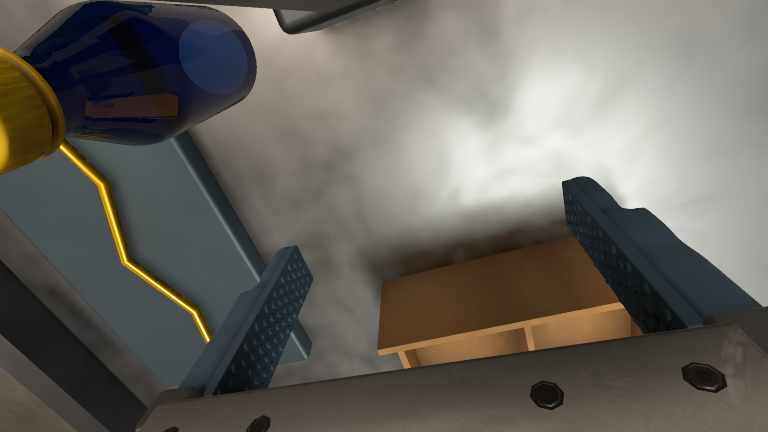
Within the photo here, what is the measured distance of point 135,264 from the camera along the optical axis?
212 millimetres

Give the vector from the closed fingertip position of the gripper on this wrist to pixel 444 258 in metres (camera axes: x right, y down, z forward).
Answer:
(0.020, 0.018, 0.069)

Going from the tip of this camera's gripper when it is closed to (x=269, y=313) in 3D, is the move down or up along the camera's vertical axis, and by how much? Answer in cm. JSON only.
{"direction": "down", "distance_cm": 2.7}

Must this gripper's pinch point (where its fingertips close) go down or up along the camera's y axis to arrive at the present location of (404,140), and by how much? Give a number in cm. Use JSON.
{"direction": "up", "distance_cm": 4.7}

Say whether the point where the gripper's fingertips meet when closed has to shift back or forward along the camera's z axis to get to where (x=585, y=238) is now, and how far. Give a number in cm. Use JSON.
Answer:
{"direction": "back", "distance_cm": 3.1}

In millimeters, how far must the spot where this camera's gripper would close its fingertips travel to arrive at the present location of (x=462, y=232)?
67

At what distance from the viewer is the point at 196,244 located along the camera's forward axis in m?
0.21

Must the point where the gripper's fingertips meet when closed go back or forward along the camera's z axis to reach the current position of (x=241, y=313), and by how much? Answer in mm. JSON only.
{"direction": "back", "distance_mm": 28}

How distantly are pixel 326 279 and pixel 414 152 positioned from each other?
0.332 feet

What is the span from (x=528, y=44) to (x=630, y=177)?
0.09 metres

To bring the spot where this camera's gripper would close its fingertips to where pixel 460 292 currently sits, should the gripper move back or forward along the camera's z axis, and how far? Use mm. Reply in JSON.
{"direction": "forward", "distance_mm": 48}

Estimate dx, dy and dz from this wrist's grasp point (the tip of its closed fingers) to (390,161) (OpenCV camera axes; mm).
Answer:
(-13, -37, 41)

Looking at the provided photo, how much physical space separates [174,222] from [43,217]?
74mm

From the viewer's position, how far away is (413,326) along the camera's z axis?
0.626 ft

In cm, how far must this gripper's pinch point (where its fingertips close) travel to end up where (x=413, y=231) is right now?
6.1

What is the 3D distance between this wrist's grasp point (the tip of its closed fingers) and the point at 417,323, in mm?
62

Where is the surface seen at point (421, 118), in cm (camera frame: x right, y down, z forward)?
(1.9, -4.9, 18.3)

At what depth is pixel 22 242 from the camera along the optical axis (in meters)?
0.23

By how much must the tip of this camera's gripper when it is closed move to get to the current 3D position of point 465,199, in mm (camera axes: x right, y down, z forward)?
(29, -17, 50)

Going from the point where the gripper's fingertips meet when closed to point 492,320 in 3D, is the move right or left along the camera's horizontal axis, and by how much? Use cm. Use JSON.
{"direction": "right", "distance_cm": 3.6}
